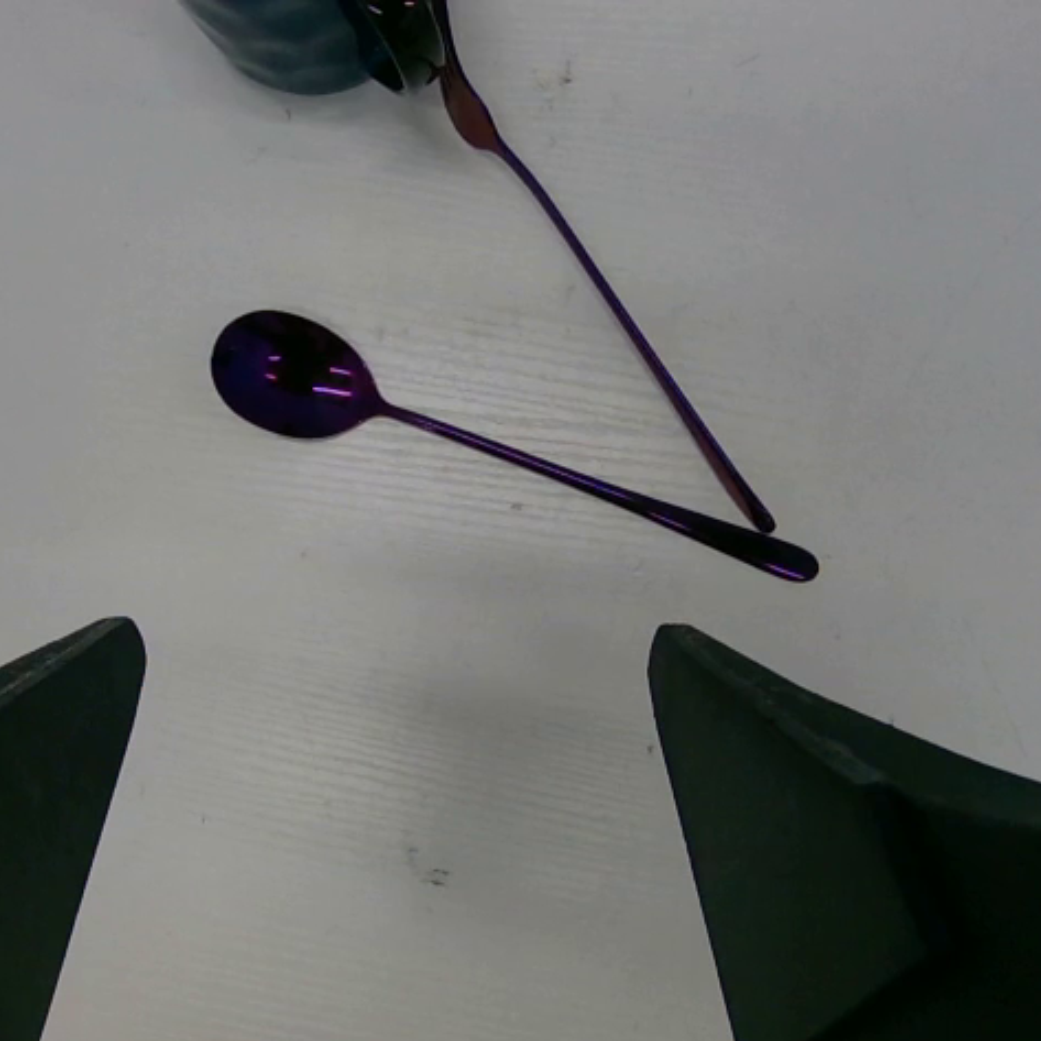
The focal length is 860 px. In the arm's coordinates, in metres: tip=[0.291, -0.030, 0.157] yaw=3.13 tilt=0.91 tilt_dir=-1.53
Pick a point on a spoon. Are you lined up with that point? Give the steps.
Spoon: at (293, 373)
Spot straight below the gripper: (443, 602)
Error right in the picture ≈ -0.047 m
Error up in the picture ≈ 0.073 m
Picture right, in the arm's axes = (cos(yaw), sin(yaw)) = (cos(3.13), sin(3.13)) = (-1.000, 0.012)
Picture up, in the arm's axes = (-sin(yaw), cos(yaw)) = (-0.012, -1.000)
Move = error right × picture right + error up × picture up = -0.047 × (-1.000, 0.012) + 0.073 × (-0.012, -1.000) = (0.046, -0.074) m
Target = tip + move = (0.291, -0.030) + (0.046, -0.074) = (0.337, -0.104) m
Distance to move = √(0.046² + (-0.074)²) = 0.087 m
Lined up (within 0.02 m)? 0.087 ≥ 0.02, so no
